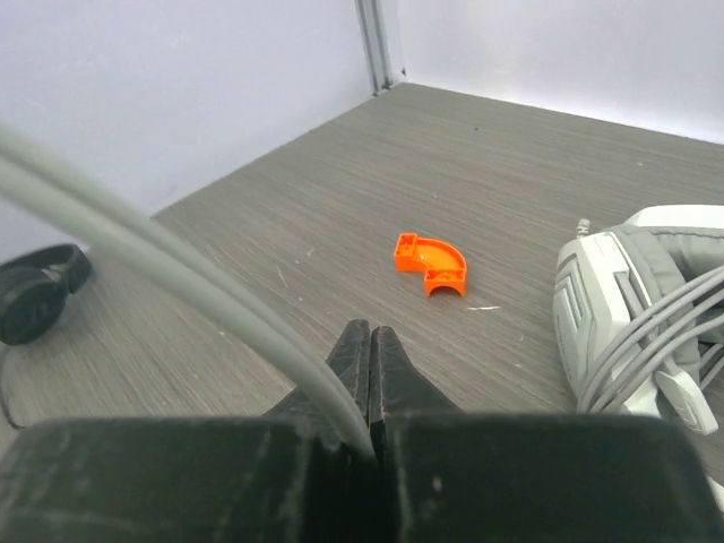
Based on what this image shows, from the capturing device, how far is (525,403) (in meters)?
0.312

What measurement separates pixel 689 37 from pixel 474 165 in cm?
24.7

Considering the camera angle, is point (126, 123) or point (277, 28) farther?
point (277, 28)

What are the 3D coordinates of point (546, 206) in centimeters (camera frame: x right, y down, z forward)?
(17.9, -6.3, 46.7)

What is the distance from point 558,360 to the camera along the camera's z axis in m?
0.332

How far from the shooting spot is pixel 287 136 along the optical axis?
0.803 m

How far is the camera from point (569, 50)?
588 mm

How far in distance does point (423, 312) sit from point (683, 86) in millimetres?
396

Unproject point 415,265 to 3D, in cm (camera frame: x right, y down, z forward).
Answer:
(4.8, -0.5, 42.9)

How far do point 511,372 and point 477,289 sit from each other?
0.089 meters

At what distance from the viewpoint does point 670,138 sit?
514 millimetres

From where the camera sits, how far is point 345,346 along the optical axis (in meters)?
0.122

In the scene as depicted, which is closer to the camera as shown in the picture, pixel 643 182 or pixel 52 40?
pixel 643 182

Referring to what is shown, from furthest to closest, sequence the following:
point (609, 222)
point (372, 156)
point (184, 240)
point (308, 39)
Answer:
point (308, 39) → point (372, 156) → point (184, 240) → point (609, 222)

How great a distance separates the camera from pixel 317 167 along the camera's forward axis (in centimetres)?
62.8

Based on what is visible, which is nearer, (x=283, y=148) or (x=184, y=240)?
(x=184, y=240)

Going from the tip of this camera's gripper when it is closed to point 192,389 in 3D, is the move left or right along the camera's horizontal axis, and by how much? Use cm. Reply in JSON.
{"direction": "left", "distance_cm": 13.4}

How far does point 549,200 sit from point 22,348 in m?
0.523

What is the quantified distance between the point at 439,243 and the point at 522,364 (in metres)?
0.140

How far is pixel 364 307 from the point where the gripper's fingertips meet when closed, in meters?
0.265

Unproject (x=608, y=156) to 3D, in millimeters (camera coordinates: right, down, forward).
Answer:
(263, -123, 512)

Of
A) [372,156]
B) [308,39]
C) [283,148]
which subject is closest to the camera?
[372,156]

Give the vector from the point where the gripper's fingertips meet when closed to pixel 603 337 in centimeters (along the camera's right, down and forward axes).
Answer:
(11.7, 1.3, 8.8)

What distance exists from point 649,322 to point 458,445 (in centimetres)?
22.9

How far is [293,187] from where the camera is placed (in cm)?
60.2

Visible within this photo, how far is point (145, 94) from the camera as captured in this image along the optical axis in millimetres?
643

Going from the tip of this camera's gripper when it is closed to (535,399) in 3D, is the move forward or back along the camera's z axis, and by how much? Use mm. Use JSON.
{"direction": "forward", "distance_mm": 163}
